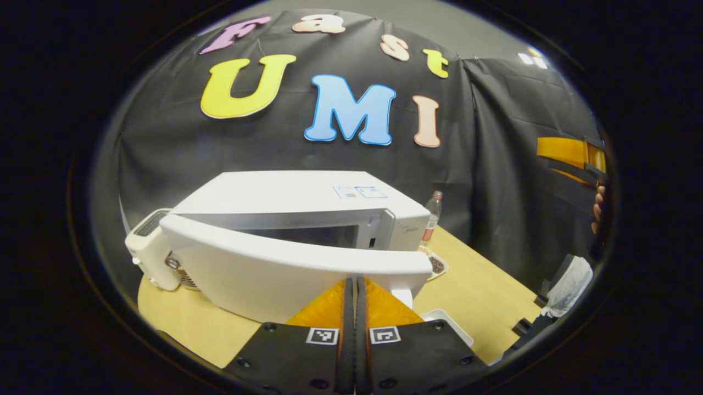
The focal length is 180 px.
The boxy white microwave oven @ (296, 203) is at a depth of ten inches.
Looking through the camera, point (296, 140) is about twenty-two inches away.
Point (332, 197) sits eleven inches from the camera.
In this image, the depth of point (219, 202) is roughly nine inches.
